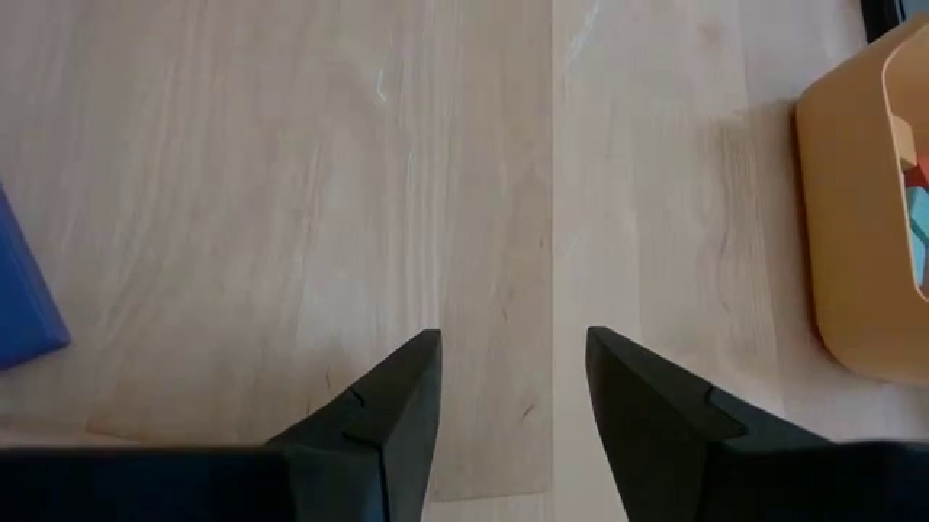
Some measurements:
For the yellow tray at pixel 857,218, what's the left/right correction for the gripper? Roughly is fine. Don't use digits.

one hundred ninety-one millimetres right

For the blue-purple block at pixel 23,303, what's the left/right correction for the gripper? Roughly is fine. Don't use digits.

one hundred twelve millimetres left

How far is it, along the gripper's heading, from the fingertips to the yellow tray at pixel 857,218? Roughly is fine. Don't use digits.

one hundred forty millimetres

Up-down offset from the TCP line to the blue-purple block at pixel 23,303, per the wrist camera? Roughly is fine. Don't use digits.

nine millimetres up

